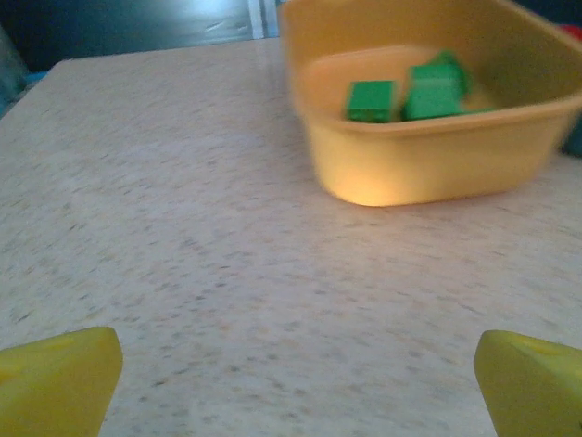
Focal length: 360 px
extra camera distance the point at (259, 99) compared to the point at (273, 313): 0.154 meters
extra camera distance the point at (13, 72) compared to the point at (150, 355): 0.276 meters
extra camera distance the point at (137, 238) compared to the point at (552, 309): 0.055 meters
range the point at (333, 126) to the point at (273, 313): 0.094 meters
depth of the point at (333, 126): 0.170 meters
